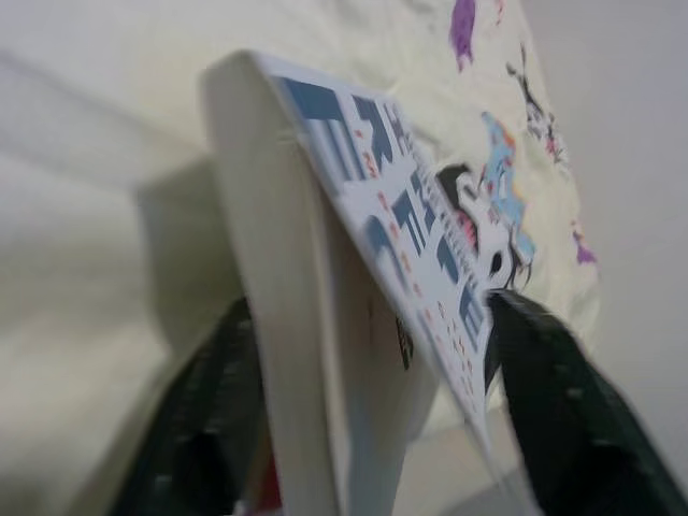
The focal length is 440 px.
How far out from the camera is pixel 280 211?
0.088 m

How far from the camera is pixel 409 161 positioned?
6.96 inches

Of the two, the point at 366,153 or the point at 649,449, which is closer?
the point at 649,449

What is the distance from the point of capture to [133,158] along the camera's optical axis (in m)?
0.101

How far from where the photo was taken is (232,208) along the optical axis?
9.0 cm

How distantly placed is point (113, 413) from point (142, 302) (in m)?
0.024

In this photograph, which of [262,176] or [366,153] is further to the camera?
[366,153]

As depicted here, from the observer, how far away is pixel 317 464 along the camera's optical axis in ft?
0.295

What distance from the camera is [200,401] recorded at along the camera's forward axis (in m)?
0.073

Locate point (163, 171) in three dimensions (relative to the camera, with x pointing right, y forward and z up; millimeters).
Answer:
(-45, 106, 21)

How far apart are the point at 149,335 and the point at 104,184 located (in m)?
0.035

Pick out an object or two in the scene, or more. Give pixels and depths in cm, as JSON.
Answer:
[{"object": "cover", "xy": [376, 183], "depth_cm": 11.5}]

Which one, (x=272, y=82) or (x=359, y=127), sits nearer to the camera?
(x=272, y=82)

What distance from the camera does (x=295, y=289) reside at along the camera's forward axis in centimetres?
8.9

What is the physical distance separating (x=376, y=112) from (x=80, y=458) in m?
0.127

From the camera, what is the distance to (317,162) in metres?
0.087

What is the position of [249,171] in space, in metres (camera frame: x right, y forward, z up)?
(-0.020, 0.089, 0.018)
